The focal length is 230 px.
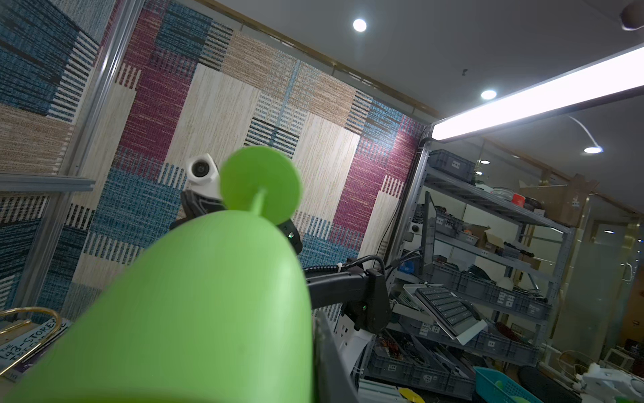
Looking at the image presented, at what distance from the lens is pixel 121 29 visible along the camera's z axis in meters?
0.637

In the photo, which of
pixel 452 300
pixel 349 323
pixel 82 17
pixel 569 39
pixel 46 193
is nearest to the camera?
pixel 349 323

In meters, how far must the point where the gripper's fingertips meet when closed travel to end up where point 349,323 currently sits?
0.453

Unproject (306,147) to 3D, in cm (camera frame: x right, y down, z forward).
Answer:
(-1.6, -15.1, 75.1)

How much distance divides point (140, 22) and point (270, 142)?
488mm

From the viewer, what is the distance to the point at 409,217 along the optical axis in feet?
2.691

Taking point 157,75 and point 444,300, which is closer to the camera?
point 157,75

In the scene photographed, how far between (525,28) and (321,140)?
1766 millimetres

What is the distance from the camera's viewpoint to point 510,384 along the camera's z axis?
3.871 ft

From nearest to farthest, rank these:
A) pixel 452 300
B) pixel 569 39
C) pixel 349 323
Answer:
pixel 349 323 < pixel 452 300 < pixel 569 39

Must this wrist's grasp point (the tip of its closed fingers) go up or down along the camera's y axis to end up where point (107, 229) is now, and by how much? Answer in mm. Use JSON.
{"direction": "down", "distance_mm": 43}

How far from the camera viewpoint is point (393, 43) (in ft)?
6.439

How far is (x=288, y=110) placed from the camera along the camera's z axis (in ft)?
2.406

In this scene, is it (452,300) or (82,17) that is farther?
(452,300)

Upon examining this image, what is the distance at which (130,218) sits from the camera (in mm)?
677

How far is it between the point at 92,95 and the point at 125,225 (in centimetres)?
35.3

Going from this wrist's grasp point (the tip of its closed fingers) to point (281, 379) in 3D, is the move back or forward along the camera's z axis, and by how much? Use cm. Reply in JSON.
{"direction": "back", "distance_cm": 4.3}

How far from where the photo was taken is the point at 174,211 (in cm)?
69.6

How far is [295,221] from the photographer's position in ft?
2.487

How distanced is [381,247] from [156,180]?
2.534 ft

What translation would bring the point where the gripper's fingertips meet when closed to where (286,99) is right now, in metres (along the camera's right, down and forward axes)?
(-0.081, -0.340, 0.635)

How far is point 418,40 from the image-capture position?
184.9 centimetres

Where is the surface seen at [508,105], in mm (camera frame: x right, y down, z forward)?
(470, -201, 534)

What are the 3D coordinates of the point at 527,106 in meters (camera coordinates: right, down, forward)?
(0.474, -0.182, 0.493)

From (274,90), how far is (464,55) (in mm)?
1919

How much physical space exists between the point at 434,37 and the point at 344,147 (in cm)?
165.7
